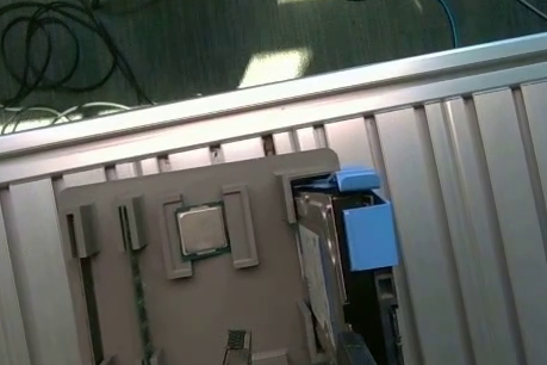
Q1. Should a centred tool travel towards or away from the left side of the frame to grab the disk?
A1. Away from.

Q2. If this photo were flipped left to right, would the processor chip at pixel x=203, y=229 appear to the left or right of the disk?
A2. Right.

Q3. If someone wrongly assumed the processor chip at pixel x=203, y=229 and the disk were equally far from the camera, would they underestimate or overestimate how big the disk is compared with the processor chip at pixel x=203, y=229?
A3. Overestimate.

